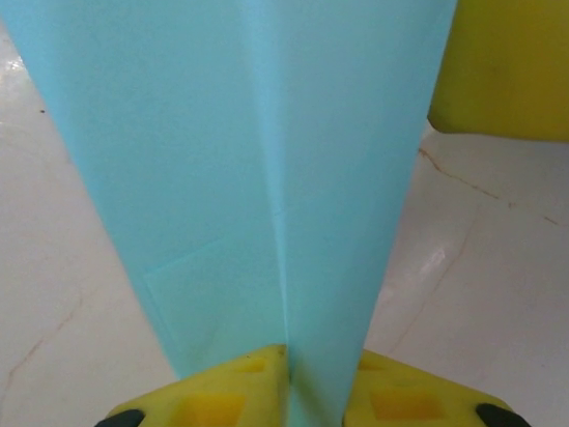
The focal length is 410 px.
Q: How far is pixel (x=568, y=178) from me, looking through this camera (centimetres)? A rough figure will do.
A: about 11cm
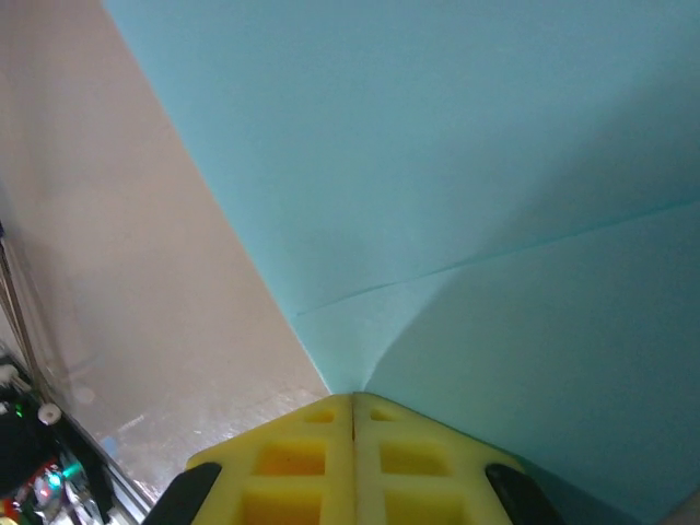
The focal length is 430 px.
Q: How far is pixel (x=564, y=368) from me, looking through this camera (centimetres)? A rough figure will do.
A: about 6cm
